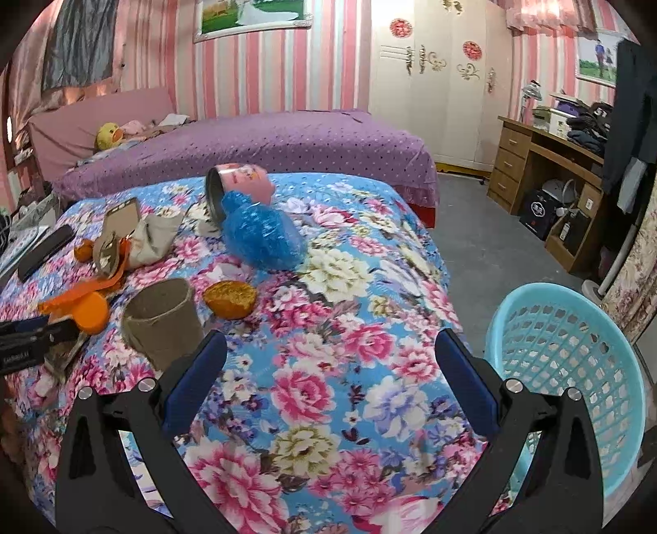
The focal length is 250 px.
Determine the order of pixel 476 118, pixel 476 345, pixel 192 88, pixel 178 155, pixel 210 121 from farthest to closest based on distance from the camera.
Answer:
pixel 192 88
pixel 476 118
pixel 210 121
pixel 178 155
pixel 476 345

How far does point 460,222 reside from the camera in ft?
4.714

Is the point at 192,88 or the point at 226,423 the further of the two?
the point at 192,88

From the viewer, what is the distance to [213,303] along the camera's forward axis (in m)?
0.177

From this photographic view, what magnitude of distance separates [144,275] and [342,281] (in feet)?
0.684

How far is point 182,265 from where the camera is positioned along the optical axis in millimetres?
234

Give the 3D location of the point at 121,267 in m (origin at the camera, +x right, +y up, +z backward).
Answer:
(-0.221, -0.006, -0.205)

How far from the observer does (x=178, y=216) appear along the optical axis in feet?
0.872

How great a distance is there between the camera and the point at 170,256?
9.71 inches

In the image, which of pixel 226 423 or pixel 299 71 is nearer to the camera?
pixel 226 423

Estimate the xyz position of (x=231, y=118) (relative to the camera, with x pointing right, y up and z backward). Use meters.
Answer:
(-0.877, 1.301, -1.921)

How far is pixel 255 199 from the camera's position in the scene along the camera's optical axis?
0.281m

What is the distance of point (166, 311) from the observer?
134mm

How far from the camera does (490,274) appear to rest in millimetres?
1031

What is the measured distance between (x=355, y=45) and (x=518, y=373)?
3.059m

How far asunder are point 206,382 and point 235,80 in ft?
10.179

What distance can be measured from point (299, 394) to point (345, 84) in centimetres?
297.6

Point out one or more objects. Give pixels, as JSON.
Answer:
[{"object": "whole round blue plastic basket", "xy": [575, 370]}]
